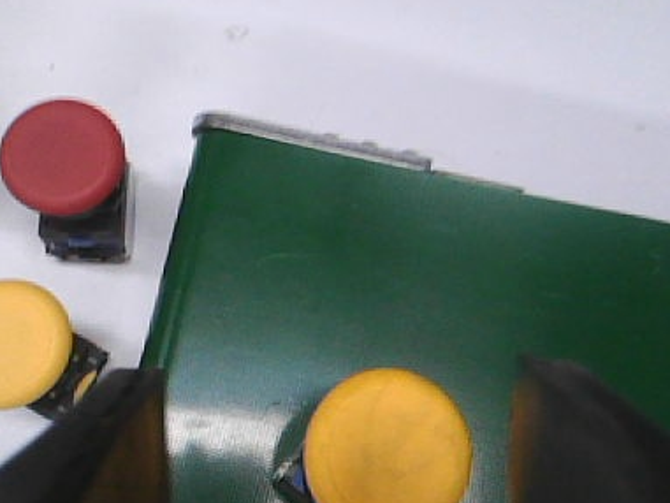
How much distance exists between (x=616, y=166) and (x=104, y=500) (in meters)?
0.321

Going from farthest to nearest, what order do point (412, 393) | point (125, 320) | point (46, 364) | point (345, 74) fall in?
point (345, 74)
point (125, 320)
point (46, 364)
point (412, 393)

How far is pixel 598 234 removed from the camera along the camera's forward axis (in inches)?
11.34

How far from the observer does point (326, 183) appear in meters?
0.282

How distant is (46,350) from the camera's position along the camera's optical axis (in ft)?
0.838

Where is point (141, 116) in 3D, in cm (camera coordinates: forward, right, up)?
(35.4, -8.0, 5.5)

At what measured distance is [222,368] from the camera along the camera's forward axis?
0.266 m

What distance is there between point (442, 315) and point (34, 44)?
207 mm

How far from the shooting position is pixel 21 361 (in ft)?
0.833

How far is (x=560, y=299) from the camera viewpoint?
28.2cm

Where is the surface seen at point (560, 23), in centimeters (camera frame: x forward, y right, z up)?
(38.5, 10.1, 10.2)

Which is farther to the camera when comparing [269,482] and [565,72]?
[565,72]

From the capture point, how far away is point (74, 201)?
26.7cm

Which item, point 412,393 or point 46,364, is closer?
point 412,393

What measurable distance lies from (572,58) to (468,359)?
173 millimetres

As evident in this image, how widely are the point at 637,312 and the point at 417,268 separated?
7.4 centimetres

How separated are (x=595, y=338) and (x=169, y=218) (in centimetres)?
16.8

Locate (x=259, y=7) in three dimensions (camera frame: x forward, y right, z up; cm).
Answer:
(37.1, -3.3, 10.6)

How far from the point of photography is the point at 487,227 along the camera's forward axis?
0.934ft

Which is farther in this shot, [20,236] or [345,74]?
[345,74]

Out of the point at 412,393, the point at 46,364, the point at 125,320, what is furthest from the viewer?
the point at 125,320

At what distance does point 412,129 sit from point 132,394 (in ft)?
0.896

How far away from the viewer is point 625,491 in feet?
0.287
